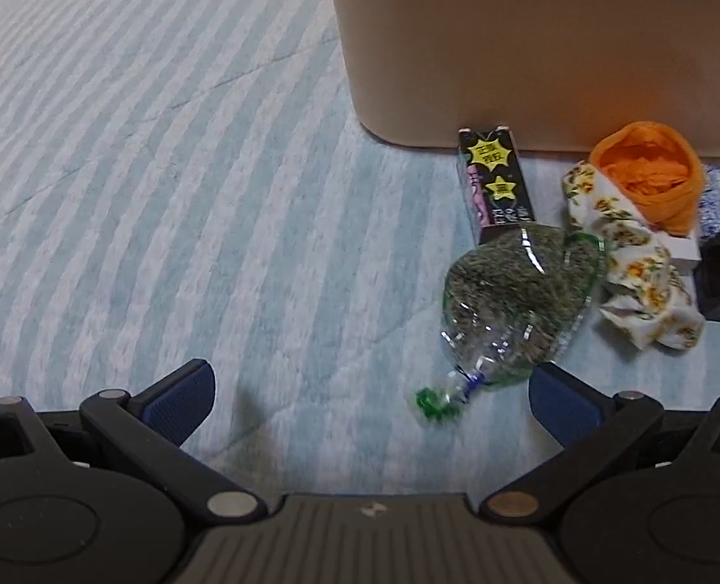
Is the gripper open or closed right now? The gripper is open.
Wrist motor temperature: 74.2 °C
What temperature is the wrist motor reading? The wrist motor is reading 74.2 °C.
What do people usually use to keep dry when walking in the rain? An umbrella or raincoat
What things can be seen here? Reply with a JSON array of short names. ["striped quilted cloth", "tan bin", "dark box with yellow stars", "clear bag of dried greenish material", "floral cloth", "orange fabric bundle", "gripper"]
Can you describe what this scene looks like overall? A gripper with two dark fingers is held over a quilted cloth with pale blue and white stripes. On the right are a clear bag of dried greenish material, a dark box with yellow stars, a floral cloth and a bundle of orange fabric. A large tan bin stands at the top.
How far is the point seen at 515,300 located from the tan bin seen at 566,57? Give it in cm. 9.7
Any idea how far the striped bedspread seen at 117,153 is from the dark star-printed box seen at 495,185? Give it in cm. 19.8
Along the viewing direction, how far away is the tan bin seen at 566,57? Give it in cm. 15.7
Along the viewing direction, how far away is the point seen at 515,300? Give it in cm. 16.5
